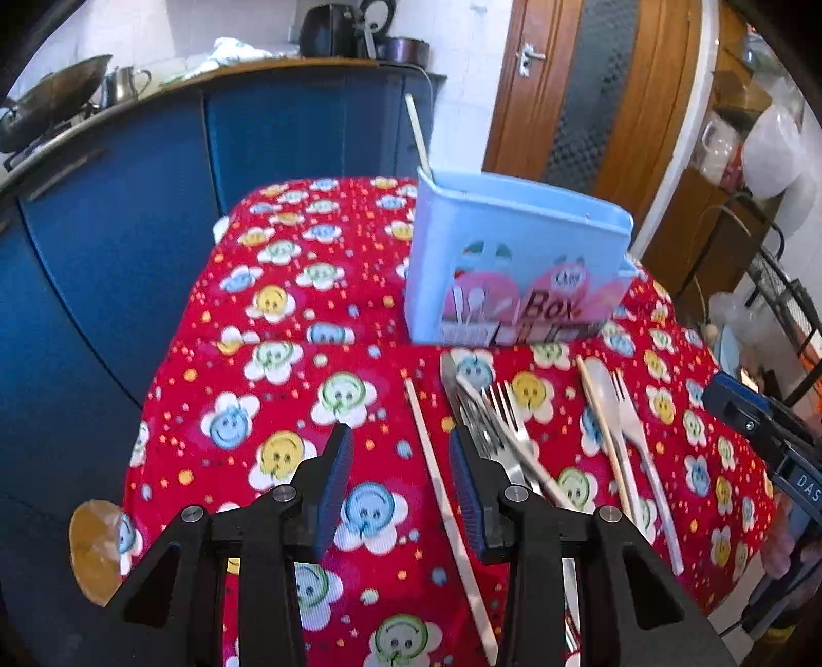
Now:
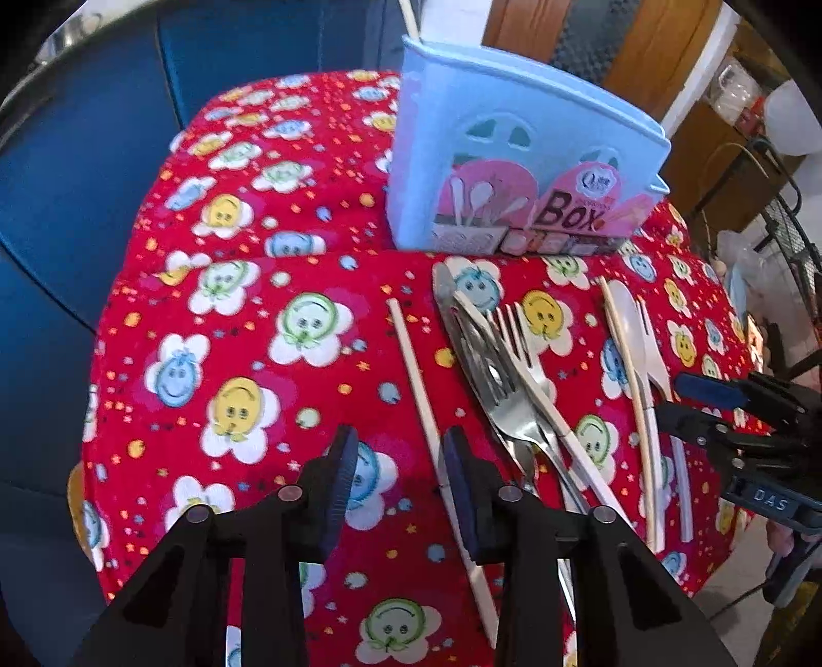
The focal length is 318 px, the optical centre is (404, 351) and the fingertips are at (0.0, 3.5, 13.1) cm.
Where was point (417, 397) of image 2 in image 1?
[426, 453]
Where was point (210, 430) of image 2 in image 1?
[257, 469]
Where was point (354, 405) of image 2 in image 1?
[377, 457]
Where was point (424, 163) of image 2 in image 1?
[433, 276]
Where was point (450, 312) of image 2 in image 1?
[453, 390]
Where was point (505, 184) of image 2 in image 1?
[493, 290]
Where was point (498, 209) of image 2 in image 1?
[490, 309]
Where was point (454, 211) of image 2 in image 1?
[456, 312]
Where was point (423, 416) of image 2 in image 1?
[430, 467]
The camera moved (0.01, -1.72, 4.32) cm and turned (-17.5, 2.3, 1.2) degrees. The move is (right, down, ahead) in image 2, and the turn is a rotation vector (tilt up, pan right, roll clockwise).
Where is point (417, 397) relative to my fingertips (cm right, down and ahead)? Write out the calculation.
In image 1: (426, 453)
Lens distortion: too large to triangulate
Depth by eye ≈ 13.6 cm
Right of the camera = (x − centre x) × depth ÷ focal length = (417 − 404) × 13.6 ÷ 318 = 0.6 cm
Down from the camera = (y − centre y) × depth ÷ focal length = (397 − 351) × 13.6 ÷ 318 = 2.0 cm
From the fingertips = (right, down, depth) − fingertips = (0.6, 2.0, 13.6) − (0.0, 3.5, 13.1) = (0.6, -1.5, 0.5) cm
If I closed now, would that point be between the fingertips? maybe
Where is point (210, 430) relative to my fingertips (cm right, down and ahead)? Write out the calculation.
In image 1: (257, 469)
Lens distortion: too large to triangulate
Depth by eye ≈ 12.1 cm
Right of the camera ≈ -8.7 cm
Down from the camera ≈ 3.5 cm
From the fingertips = (right, down, depth) − fingertips = (-8.7, 3.5, 12.1) − (0.0, 3.5, 13.1) = (-8.7, 0.0, -1.0) cm
If I closed now, would that point be between the fingertips? no
